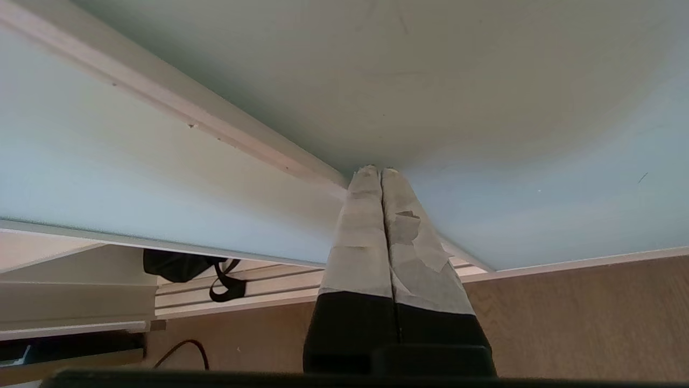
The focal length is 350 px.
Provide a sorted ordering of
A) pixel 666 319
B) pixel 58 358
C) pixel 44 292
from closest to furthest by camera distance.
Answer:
pixel 666 319 → pixel 44 292 → pixel 58 358

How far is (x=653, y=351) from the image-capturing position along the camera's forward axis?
658 mm

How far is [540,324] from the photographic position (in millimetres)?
742

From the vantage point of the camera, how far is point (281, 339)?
99.3 centimetres

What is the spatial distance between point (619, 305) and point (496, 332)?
24.6 centimetres

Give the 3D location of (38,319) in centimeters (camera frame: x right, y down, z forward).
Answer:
(-78.2, 31.0, 86.5)

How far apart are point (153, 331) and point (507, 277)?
3.836ft

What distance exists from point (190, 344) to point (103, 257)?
1.273ft

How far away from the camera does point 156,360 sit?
117.0 centimetres

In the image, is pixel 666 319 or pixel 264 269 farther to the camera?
pixel 264 269

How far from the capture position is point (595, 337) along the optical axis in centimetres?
69.8

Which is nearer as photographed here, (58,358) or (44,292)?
(44,292)

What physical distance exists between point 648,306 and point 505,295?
0.856 feet

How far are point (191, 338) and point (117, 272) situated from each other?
0.316 m

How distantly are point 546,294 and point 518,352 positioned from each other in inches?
5.47

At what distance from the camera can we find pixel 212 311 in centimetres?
108.4

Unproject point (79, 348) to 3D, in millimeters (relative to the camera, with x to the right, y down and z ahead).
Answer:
(-837, 474, 1069)

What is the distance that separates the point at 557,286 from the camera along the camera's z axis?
74.7cm

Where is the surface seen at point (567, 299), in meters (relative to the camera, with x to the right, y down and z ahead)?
(0.472, 0.221, 0.734)

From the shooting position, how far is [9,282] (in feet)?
2.677

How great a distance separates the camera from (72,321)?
0.922 metres

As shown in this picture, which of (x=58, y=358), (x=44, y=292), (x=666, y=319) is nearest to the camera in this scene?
(x=666, y=319)

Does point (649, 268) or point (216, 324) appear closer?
point (649, 268)
